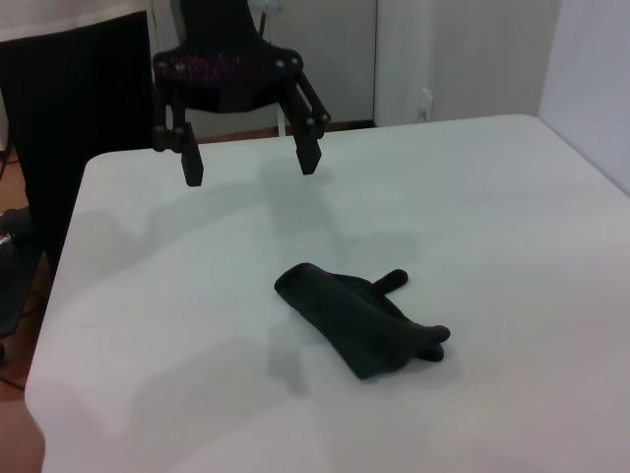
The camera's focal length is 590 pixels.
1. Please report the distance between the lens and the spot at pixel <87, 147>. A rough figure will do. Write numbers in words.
One hundred fourteen centimetres
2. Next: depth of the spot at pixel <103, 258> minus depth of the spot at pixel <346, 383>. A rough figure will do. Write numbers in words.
Twelve centimetres
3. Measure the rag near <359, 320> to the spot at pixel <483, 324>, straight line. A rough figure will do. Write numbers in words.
Eleven centimetres
